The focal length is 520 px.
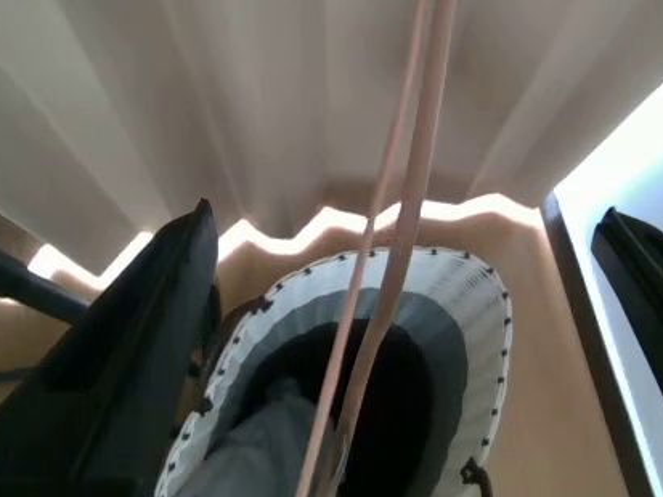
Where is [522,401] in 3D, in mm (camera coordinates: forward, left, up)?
(1001, -376, -301)

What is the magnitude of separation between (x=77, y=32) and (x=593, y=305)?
97.4 cm

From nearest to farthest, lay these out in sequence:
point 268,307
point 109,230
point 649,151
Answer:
1. point 268,307
2. point 649,151
3. point 109,230

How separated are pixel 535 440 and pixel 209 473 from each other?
64.3 cm

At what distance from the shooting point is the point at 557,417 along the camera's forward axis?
993mm

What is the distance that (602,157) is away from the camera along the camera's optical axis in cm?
89.5

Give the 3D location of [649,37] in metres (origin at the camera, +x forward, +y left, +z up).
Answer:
(0.628, -0.401, 0.267)

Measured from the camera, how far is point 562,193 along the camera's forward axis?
3.428ft

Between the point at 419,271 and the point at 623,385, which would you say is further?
the point at 623,385

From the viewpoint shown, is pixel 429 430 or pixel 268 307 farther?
pixel 429 430

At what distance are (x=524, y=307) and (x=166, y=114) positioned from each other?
777mm

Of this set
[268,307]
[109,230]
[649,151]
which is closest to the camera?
[268,307]

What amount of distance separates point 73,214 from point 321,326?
459 millimetres

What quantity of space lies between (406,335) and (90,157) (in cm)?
57.3

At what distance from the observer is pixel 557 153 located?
35.62 inches

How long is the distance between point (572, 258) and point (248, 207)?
2.216 ft

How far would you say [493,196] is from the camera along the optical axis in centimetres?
110.5

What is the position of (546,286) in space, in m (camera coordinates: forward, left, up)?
(1.087, -0.461, -0.081)

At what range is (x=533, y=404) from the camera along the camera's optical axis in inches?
39.38

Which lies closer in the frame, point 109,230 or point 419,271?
point 419,271

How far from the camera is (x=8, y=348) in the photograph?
971 millimetres

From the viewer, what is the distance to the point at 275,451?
0.789m

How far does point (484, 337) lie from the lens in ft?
2.276
